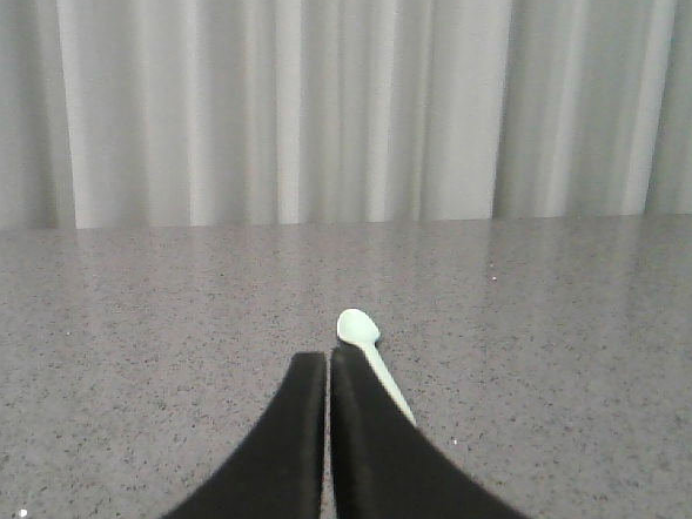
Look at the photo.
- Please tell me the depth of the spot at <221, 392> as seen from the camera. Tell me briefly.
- 378mm from the camera.
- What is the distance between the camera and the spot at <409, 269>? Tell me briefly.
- The spot at <409, 269> sits about 618mm away.
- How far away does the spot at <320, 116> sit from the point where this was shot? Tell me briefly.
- The depth is 775mm.
